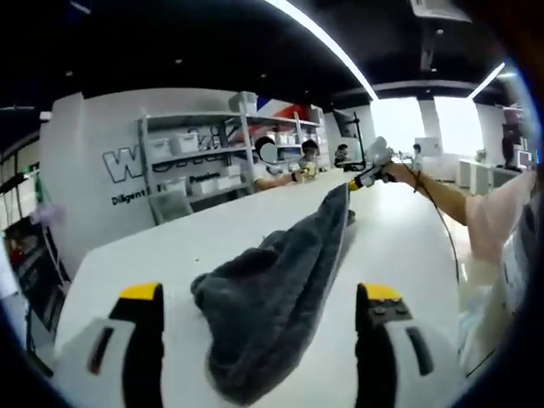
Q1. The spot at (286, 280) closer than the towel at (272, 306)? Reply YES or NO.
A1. NO

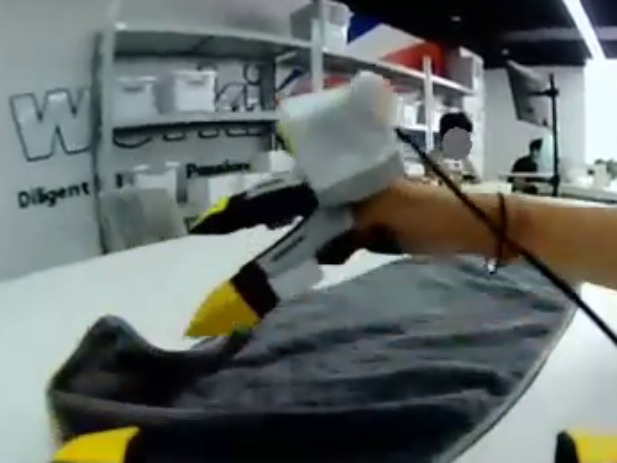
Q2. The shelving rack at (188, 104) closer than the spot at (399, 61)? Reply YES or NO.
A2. YES

